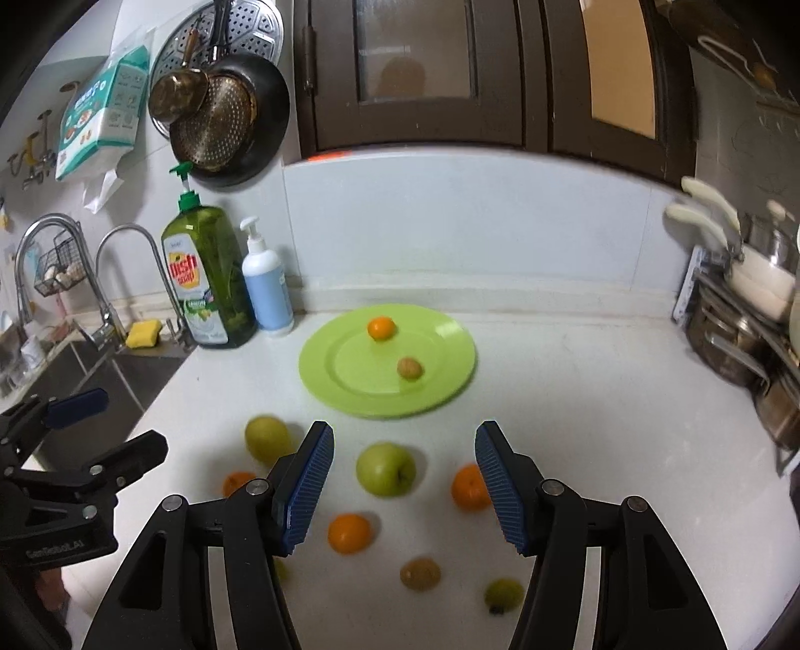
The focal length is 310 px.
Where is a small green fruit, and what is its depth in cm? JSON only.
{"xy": [384, 466], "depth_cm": 22.3}
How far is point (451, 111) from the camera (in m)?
0.372
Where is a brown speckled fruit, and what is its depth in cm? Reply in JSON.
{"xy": [420, 574], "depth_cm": 16.7}
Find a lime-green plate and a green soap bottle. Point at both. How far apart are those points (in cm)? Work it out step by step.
Lime-green plate: pixel (348, 371), depth ≈ 37.8 cm
Green soap bottle: pixel (201, 247), depth ≈ 33.4 cm
Offset across the image ≈ 26.2 cm
Depth offset = 37.8 - 33.4 = 4.4 cm
Straight-line distance = sqrt(offset across the image^2 + depth offset^2) = sqrt(26.2^2 + 4.4^2) = 26.6 cm
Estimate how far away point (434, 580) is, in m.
0.166
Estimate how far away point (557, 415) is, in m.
0.306
